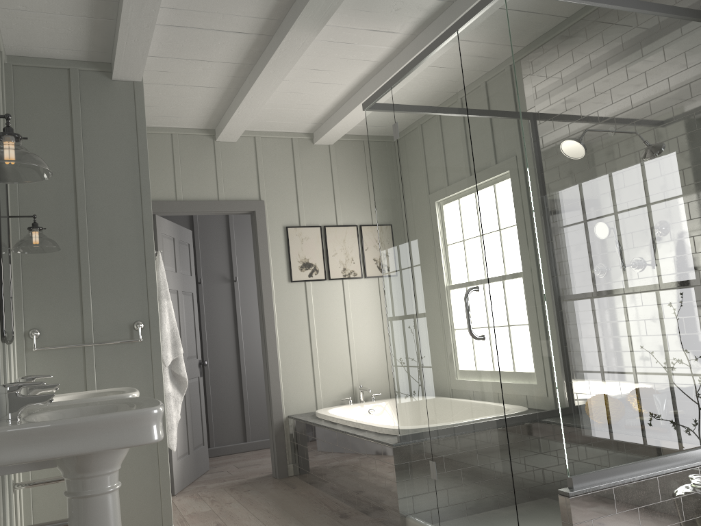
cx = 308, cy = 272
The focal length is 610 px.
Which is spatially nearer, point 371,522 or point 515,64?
point 515,64

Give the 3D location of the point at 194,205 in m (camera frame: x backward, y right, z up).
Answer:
(-4.70, -0.89, 0.52)

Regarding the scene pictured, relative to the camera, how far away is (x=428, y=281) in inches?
115

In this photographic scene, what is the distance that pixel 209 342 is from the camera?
19.5ft

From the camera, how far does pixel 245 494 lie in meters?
4.28

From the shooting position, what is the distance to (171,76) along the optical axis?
12.6 feet

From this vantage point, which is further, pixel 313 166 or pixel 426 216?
pixel 313 166

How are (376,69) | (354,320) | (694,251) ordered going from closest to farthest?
(694,251)
(376,69)
(354,320)

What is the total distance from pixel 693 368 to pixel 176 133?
3.76 m

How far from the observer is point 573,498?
81.9 inches

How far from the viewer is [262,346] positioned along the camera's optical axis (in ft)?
15.9

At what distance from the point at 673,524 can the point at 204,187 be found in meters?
3.70

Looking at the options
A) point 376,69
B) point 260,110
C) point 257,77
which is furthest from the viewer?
point 260,110

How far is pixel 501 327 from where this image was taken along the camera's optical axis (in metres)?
2.44

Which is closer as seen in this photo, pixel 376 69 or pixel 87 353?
pixel 87 353

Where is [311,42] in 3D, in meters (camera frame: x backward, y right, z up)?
(-3.56, 0.02, 1.35)

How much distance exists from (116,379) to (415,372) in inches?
64.9

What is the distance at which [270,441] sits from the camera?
4758 millimetres

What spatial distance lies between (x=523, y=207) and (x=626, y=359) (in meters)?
0.70

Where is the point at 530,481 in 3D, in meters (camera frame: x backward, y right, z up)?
(-2.33, 0.85, -0.80)

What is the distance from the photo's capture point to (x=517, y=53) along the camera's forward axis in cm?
231

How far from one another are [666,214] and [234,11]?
227cm

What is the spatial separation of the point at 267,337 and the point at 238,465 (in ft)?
4.36
